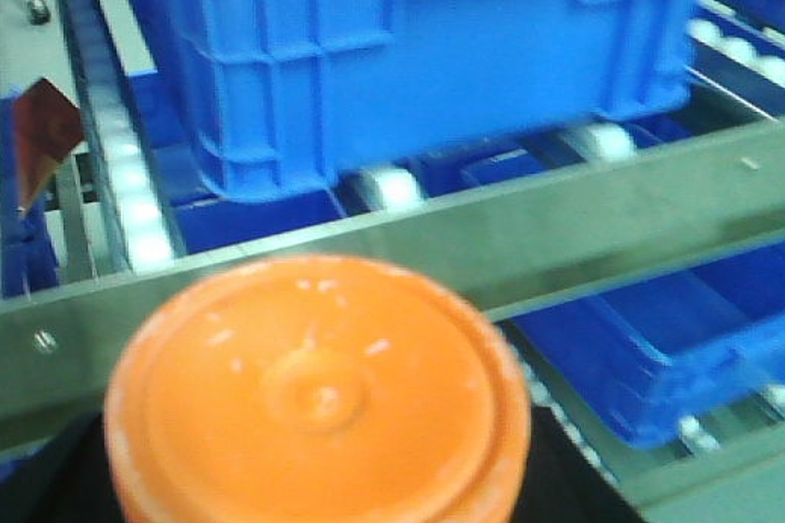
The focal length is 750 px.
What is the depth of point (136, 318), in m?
0.364
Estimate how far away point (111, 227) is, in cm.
43.9
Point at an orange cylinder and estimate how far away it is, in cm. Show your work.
Pixel: (321, 414)
Edges: (106, 448), (528, 448)
Size in pixels = 528 - 106 = 422 px
True size: about 4.6 cm
Depth = focal length * true size / size in pixels = 750 * 4.6 / 422 = 8.2 cm
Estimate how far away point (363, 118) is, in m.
0.443
